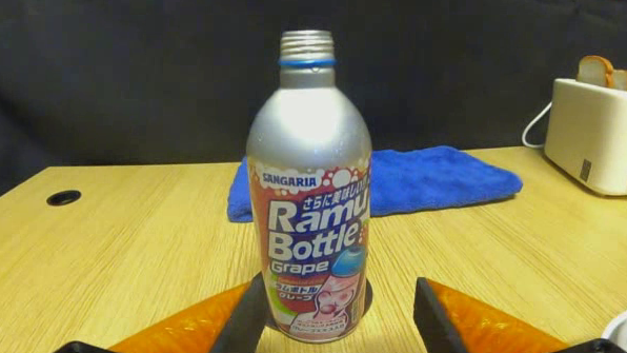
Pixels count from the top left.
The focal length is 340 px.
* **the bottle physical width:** 54 mm
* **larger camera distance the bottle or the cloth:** the cloth
